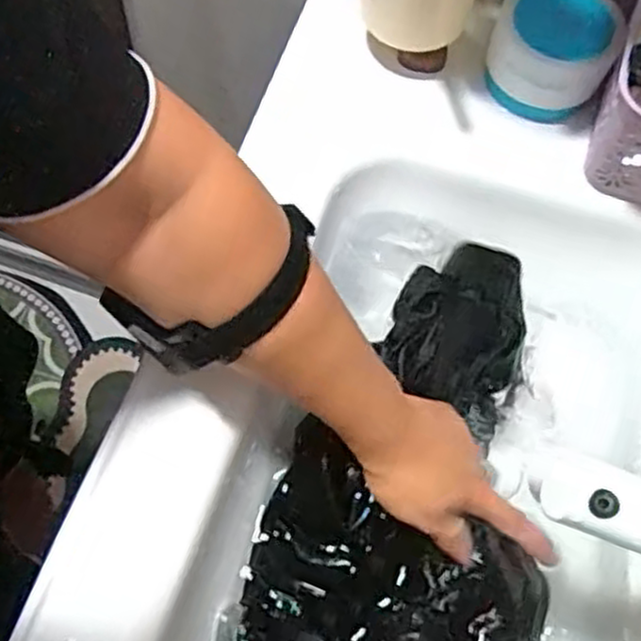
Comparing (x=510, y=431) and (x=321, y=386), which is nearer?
(x=321, y=386)

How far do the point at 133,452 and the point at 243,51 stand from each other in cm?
44.6

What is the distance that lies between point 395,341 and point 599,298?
186 millimetres

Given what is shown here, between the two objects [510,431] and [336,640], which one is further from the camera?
[510,431]

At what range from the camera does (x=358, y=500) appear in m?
0.503

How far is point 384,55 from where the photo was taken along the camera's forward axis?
22.69 inches

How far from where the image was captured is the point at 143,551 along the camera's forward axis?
44.6 centimetres

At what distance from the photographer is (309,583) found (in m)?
0.497

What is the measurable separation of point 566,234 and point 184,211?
1.159 ft

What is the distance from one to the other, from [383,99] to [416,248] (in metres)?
0.179

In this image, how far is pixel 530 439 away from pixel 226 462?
0.227 m

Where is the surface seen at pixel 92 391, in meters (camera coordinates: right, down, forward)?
(-0.414, 0.129, 1.359)

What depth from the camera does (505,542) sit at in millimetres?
494

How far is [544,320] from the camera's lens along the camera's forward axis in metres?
0.621

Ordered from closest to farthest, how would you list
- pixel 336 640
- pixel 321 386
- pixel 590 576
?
1. pixel 321 386
2. pixel 336 640
3. pixel 590 576

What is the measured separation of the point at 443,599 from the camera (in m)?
0.485

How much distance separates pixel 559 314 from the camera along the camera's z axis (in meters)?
0.613

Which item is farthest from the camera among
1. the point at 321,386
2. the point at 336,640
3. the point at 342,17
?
the point at 342,17

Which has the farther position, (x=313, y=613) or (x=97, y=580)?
(x=313, y=613)

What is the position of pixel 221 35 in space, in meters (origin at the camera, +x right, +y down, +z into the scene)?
(-0.097, -0.282, 0.719)

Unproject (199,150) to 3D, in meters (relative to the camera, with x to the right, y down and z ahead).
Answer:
(-0.054, -0.075, 0.324)

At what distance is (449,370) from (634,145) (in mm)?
194

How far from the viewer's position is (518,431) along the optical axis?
55.1cm
